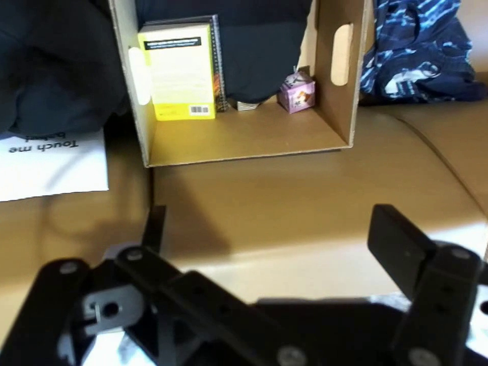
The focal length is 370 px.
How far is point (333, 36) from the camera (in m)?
0.71
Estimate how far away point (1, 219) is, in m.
0.64
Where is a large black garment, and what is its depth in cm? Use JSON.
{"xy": [17, 76], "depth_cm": 65.5}
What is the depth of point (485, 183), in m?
0.69
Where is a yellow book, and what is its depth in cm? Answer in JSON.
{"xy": [179, 71], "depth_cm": 78.4}
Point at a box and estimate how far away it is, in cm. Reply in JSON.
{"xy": [250, 137], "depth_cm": 76.6}
